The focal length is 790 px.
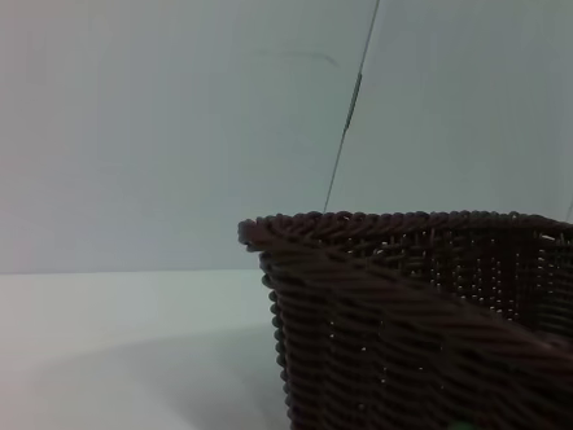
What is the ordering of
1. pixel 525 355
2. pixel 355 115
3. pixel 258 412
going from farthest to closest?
pixel 355 115 > pixel 258 412 > pixel 525 355

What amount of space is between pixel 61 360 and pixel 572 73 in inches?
23.85

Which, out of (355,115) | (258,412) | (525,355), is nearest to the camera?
(525,355)

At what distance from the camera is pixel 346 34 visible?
0.659 m

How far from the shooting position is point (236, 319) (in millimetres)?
620

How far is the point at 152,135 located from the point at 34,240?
116 millimetres

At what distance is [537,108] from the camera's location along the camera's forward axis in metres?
0.825

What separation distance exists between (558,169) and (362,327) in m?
0.607

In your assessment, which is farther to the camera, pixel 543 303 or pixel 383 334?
pixel 543 303

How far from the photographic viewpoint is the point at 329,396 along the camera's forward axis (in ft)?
1.270

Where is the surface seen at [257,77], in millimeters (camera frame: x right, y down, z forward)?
(-23, -110, 633)

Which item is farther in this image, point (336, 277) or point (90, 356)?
point (90, 356)

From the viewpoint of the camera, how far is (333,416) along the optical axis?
38.9 centimetres

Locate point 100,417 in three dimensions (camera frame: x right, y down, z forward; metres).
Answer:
(-0.104, 0.114, 0.449)

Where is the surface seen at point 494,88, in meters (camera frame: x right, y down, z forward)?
(0.206, -0.125, 0.779)

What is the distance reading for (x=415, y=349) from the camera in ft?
1.099

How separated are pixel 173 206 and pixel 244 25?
0.155 m

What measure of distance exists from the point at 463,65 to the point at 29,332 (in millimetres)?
455

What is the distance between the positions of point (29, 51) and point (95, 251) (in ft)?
0.541

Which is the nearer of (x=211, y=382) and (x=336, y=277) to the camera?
(x=336, y=277)

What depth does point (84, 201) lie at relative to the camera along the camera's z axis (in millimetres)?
599

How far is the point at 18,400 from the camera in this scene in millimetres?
448

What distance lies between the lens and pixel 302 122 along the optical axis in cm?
67.4
